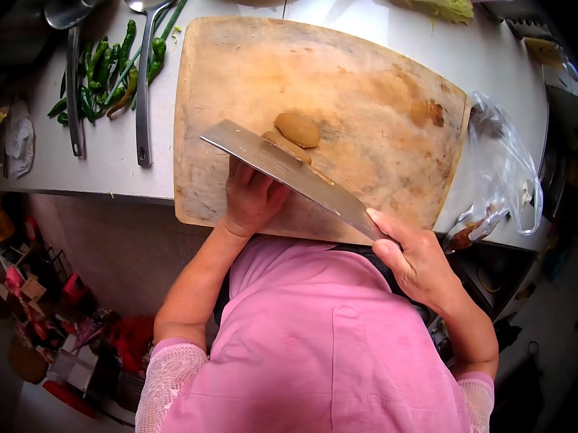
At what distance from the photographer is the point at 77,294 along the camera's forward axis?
1.230m

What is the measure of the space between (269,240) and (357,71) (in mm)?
324

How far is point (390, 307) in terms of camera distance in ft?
0.709

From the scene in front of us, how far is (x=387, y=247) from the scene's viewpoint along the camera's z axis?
0.625 feet

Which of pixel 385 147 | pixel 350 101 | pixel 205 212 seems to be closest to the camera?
pixel 350 101

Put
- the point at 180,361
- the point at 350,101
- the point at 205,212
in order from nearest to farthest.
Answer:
the point at 180,361, the point at 350,101, the point at 205,212

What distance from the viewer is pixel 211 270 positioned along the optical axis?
28.1cm

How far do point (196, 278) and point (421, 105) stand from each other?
1.354ft

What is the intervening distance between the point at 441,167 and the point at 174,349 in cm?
47.3

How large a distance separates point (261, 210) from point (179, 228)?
1154 millimetres

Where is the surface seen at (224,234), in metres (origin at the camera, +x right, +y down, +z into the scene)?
(-0.084, 0.024, 0.283)

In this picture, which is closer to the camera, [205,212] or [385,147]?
[385,147]

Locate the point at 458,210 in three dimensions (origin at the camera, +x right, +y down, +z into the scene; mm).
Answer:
(382, -17, 395)

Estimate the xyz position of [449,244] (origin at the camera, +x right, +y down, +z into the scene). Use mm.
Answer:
(354, 56, 394)

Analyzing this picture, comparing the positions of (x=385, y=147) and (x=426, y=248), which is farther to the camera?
(x=385, y=147)

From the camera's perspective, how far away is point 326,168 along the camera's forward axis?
0.972 ft

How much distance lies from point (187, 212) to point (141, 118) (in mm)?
164

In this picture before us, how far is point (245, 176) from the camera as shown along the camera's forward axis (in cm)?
23.1

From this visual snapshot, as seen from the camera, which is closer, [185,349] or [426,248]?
[426,248]

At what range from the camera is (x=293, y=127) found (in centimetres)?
25.9

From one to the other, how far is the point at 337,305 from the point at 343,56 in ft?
0.980

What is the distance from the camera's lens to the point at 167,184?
0.312 meters

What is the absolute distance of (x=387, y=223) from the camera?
224 millimetres
